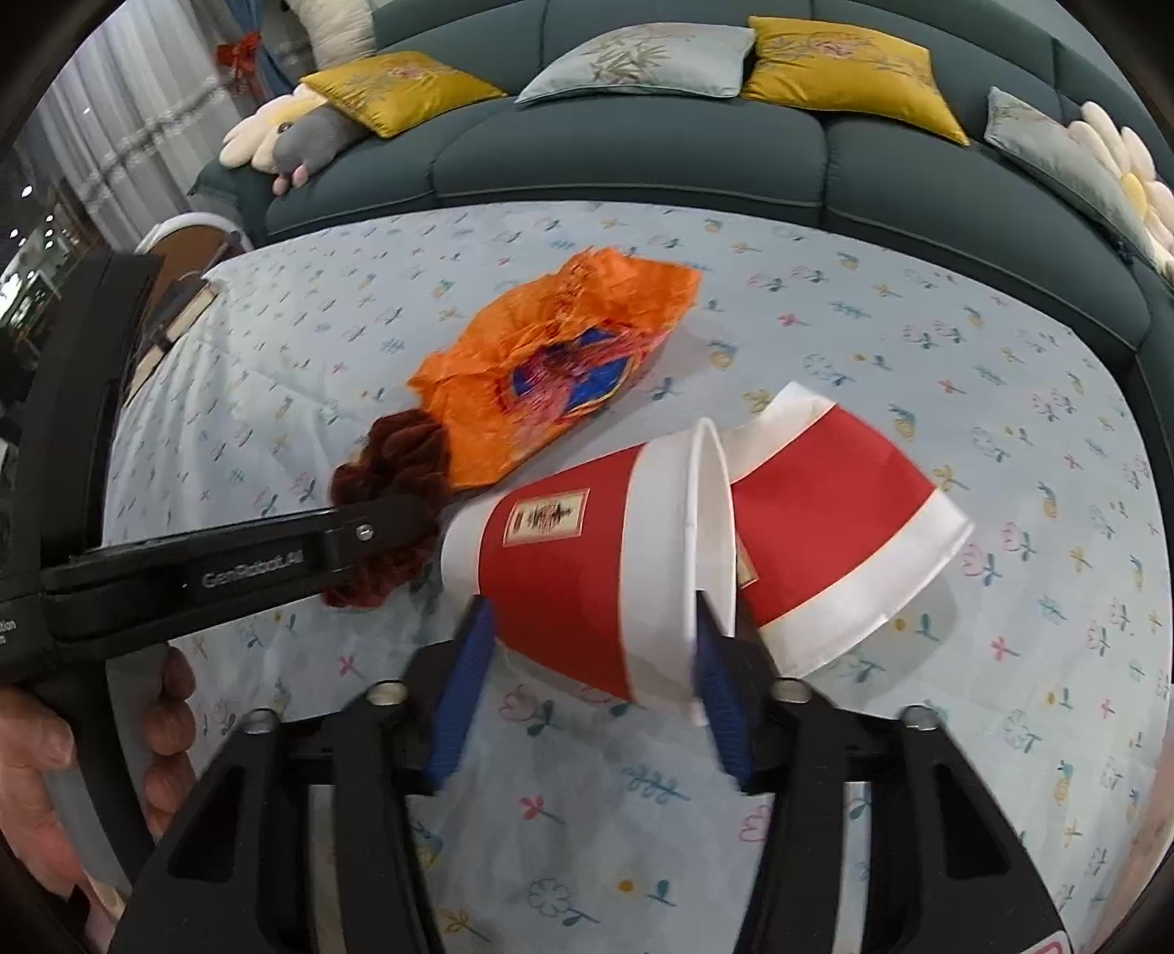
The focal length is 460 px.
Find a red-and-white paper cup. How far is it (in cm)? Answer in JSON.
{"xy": [588, 561], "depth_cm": 11.2}
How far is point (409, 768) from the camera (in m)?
0.06
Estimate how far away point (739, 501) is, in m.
0.14
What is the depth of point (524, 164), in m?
0.62
